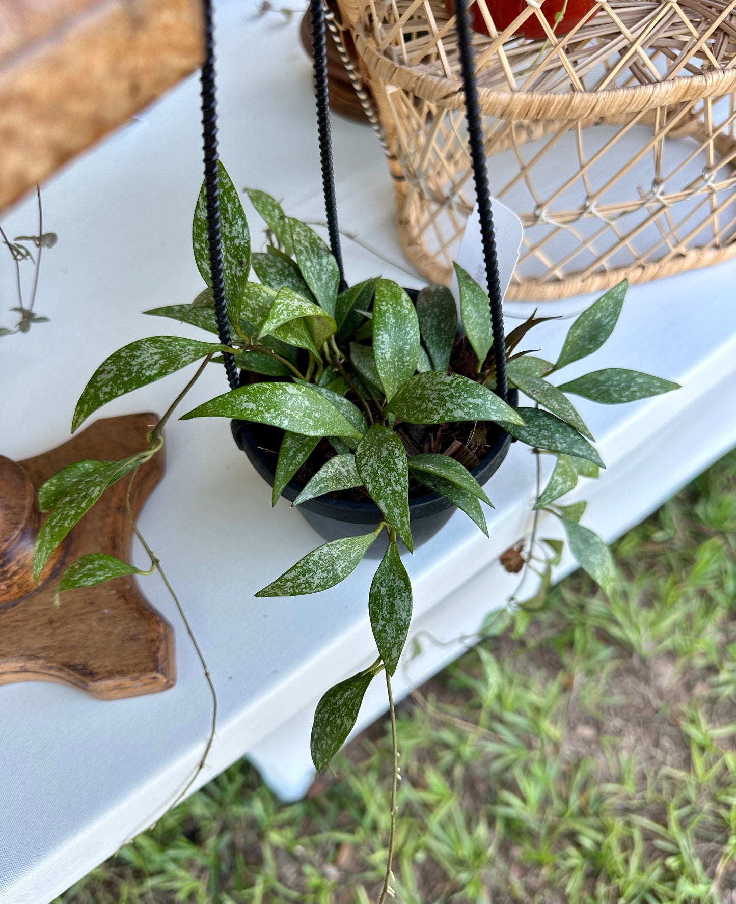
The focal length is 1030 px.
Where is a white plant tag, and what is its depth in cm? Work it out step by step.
Pixel: (502, 248)
Opposite edges: (458, 311), (509, 210)
Apparent size = sqrt((509 - 458)^2 + (311 - 210)^2) = 113 px
Physical size: about 6.0 cm
Depth = focal length * physical size / apparent size = 1030 * 6.0 / 113 = 54.7 cm
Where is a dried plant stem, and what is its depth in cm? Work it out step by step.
Pixel: (39, 250)
Opposite edges: (32, 310), (39, 185)
Apparent size = sqrt((39 - 32)^2 + (310 - 185)^2) = 125 px
Physical size: about 8.7 cm
Depth = focal length * physical size / apparent size = 1030 * 8.7 / 125 = 71.7 cm
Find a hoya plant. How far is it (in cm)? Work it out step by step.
Pixel: (354, 416)
Opposite edges: (88, 389), (669, 389)
Apparent size = 669 - 88 = 581 px
Physical size: about 28.8 cm
Depth = focal length * physical size / apparent size = 1030 * 28.8 / 581 = 51.1 cm
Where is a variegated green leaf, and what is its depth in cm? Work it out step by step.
Pixel: (280, 409)
Opposite edges: (185, 414), (361, 434)
Apparent size = sqrt((361 - 185)^2 + (434 - 414)^2) = 177 px
Physical size: about 8.0 cm
Depth = focal length * physical size / apparent size = 1030 * 8.0 / 177 = 46.6 cm
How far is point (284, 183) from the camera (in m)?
0.82
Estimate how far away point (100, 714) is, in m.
0.57
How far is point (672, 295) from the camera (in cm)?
75.4
